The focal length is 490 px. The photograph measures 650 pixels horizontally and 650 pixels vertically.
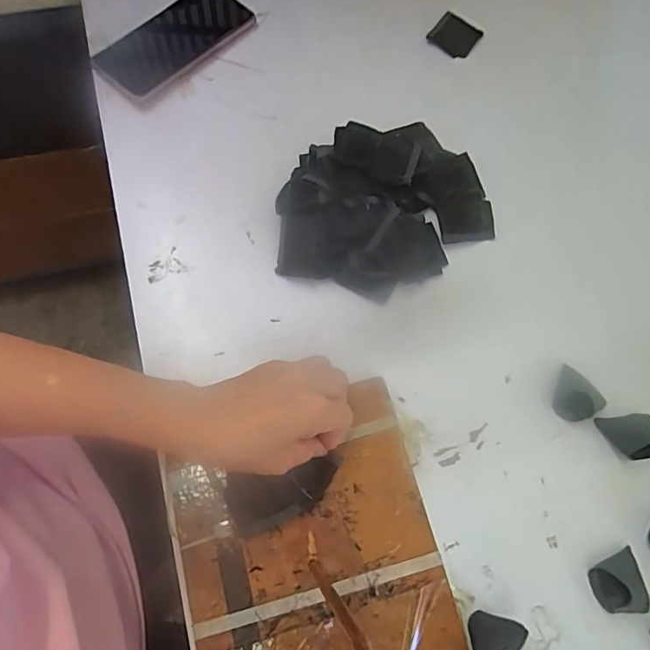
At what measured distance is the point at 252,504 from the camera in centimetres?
34.9

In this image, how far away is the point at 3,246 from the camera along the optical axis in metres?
0.924

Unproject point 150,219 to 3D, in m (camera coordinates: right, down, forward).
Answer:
(-0.158, -0.096, 0.438)

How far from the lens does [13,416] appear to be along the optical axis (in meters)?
0.266

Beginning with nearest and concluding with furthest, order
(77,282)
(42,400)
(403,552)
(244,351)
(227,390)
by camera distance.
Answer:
(42,400), (227,390), (403,552), (244,351), (77,282)

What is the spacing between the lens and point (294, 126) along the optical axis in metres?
0.481

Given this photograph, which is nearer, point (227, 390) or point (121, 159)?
point (227, 390)

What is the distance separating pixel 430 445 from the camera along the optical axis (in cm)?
38.4

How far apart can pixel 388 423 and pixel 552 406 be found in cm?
14.0

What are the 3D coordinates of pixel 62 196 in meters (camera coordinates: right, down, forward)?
(-0.459, -0.224, 0.840)

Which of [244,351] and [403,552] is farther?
[244,351]

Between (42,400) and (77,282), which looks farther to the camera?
(77,282)

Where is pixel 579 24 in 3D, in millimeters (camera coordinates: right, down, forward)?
(281, -332, 547)

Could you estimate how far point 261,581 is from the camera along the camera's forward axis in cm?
33.7

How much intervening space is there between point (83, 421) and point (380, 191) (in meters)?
0.293

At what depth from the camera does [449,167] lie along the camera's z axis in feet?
1.478

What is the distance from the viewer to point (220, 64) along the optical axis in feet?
1.645

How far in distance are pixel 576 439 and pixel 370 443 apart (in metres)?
0.170

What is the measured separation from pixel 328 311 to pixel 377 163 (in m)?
0.138

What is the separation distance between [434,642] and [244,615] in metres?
0.131

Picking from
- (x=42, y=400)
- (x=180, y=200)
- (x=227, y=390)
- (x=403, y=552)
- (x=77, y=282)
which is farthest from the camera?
(x=77, y=282)

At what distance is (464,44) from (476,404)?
392 mm

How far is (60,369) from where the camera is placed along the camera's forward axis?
0.279 m
